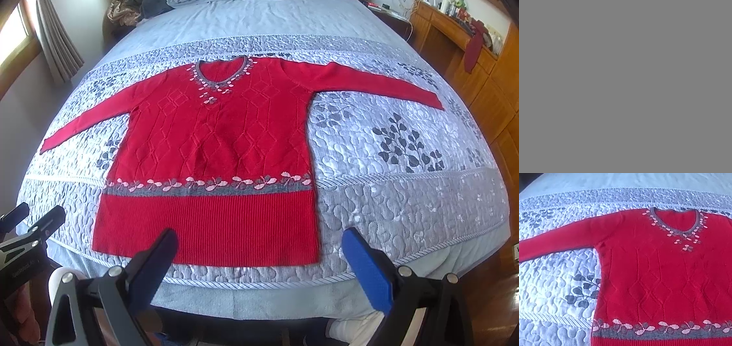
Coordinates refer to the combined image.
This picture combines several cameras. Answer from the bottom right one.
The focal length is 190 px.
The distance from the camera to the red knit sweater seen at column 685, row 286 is 0.36 m.
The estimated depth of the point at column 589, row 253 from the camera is 0.48 m.
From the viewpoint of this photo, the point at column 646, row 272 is 0.40 m away.
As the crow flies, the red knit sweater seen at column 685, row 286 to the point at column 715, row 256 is 0.15 m.
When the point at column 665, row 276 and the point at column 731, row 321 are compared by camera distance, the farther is the point at column 665, row 276.
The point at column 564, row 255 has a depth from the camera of 0.47 m.
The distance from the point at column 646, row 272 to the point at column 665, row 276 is 0.04 m.
